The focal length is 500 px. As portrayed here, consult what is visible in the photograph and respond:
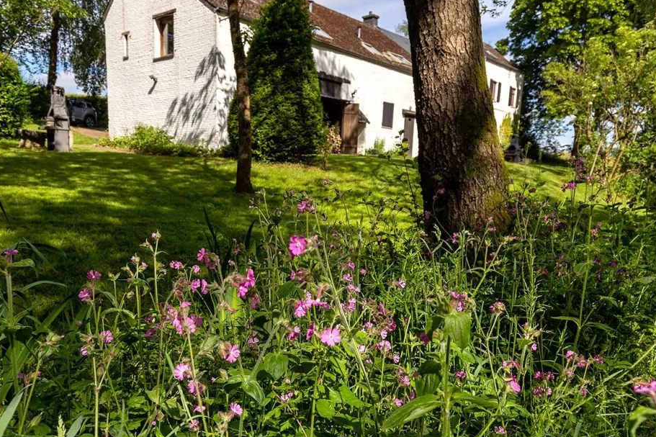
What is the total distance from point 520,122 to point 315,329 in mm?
38515

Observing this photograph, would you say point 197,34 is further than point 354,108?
No

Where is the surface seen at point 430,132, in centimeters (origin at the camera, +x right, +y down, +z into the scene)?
(75, -63, 397)

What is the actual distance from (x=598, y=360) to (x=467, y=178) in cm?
185

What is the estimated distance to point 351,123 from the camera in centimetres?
2155

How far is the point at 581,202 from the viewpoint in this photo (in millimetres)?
4341

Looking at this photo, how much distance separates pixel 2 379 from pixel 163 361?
594 millimetres

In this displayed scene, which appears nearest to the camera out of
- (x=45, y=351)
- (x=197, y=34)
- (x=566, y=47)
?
(x=45, y=351)

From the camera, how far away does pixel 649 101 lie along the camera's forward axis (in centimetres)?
1102

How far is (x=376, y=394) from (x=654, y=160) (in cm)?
830

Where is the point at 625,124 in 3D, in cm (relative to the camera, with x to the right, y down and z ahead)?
(547, -169, 1022)

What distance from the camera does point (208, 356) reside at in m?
1.51

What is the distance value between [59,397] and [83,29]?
3262cm

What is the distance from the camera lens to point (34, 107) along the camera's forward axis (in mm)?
25135

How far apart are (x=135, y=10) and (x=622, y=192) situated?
18628 mm

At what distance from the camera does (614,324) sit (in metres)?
3.06

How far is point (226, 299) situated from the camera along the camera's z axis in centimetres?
181

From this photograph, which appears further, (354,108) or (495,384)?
(354,108)

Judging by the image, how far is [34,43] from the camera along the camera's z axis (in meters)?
20.2

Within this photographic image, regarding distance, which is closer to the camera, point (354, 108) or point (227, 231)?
point (227, 231)

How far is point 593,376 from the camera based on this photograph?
244 centimetres

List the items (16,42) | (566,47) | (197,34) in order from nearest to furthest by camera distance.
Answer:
(16,42), (197,34), (566,47)

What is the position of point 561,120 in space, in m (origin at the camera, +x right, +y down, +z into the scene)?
(11.14, -4.60, 26.29)
